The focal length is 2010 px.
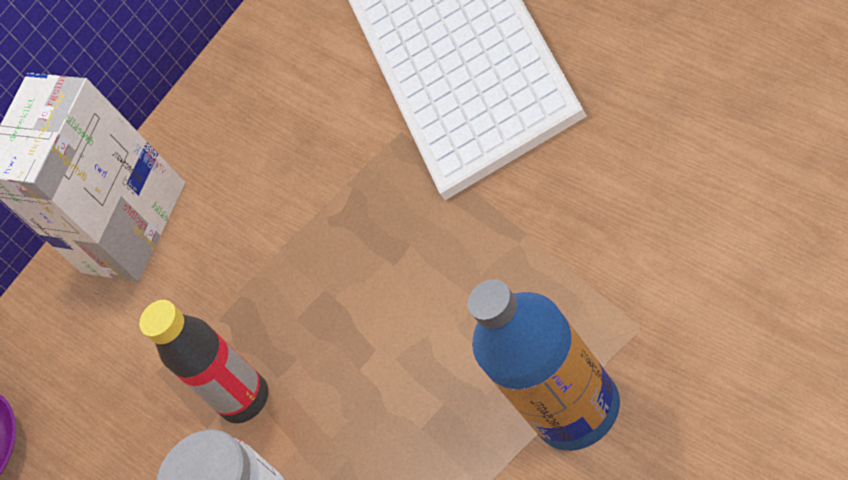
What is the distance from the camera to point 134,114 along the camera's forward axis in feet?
6.719

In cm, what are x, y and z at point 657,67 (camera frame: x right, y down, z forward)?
(18.3, -13.5, 157.5)

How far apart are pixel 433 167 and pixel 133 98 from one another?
21.27 inches

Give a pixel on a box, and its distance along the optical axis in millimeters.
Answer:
(84,177), 1618 millimeters

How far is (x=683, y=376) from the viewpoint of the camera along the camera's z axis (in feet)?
4.660

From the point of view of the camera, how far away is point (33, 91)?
162.5 centimetres

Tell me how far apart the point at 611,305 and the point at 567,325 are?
0.127m

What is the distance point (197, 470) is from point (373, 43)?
1.514 feet

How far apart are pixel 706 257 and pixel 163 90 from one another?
2.562ft

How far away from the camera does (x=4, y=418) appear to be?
166.0 cm

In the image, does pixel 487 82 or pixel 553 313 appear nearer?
pixel 553 313

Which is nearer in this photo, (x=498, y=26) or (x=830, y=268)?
(x=830, y=268)

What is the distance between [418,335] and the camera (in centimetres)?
153.7

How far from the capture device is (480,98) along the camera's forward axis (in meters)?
1.612

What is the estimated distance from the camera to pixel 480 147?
1.589 m

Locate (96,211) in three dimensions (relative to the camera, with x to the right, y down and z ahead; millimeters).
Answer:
(-266, -23, 1635)

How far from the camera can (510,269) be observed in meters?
1.533

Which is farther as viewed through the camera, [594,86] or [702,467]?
[594,86]
